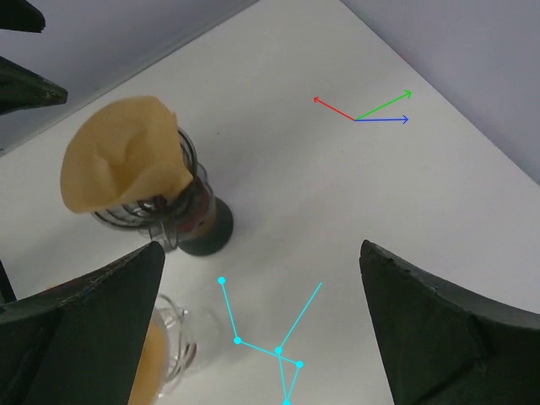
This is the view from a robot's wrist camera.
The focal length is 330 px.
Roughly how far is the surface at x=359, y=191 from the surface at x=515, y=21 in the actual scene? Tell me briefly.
About 26.6 cm apart.
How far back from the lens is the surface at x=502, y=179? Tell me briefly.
Roughly 47.1 cm from the viewpoint.
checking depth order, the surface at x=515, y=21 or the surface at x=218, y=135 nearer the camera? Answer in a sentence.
The surface at x=515, y=21 is in front.
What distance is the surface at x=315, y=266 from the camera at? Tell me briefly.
Close to 45.3 cm.
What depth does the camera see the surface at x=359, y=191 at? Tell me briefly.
Maybe 48.1 cm.
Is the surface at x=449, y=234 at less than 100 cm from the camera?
yes
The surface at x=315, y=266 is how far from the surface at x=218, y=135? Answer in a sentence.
I'd say 25.2 cm.
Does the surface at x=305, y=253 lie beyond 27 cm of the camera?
yes
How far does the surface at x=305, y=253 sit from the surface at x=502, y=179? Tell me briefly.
approx 30.4 cm
